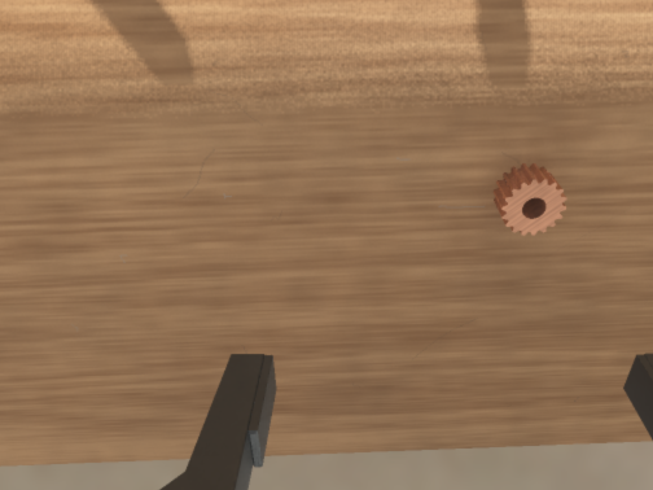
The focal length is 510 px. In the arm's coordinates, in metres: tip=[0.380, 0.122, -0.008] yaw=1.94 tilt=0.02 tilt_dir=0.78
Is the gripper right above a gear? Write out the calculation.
Gear: pixel (524, 189)
Going straight down, the gripper lands at: (420, 215)
Error right in the picture ≈ 0.032 m
Error up in the picture ≈ 0.017 m
Picture right, in the arm's axes = (cos(yaw), sin(yaw)) = (cos(1.94), sin(1.94)) = (-0.361, 0.933)
Picture up, in the arm's axes = (-sin(yaw), cos(yaw)) = (-0.933, -0.361)
Move = error right * picture right + error up * picture up = 0.032 * (-0.361, 0.933) + 0.017 * (-0.933, -0.361) = (-0.027, 0.024) m
New position = tip + move = (0.380, 0.122) + (-0.027, 0.024) = (0.353, 0.146) m
Length of the move = sqrt((-0.027)^2 + 0.024^2) = 0.036 m
Lined up (within 0.02 m)? 0.036 >= 0.02, so no
